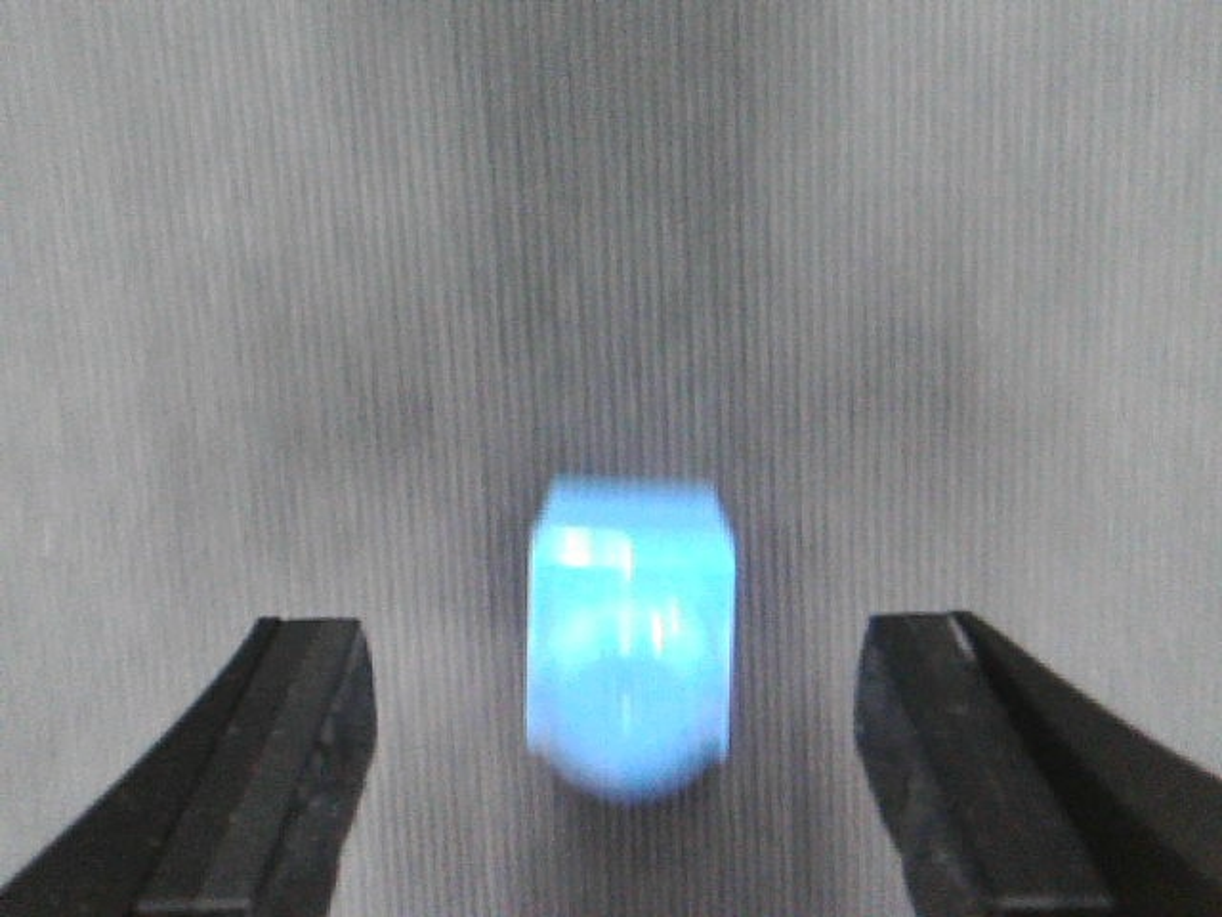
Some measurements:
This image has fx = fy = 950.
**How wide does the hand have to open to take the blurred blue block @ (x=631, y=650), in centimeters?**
3.0

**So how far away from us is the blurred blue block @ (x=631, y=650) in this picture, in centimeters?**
13.8

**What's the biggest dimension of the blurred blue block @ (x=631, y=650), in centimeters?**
5.5

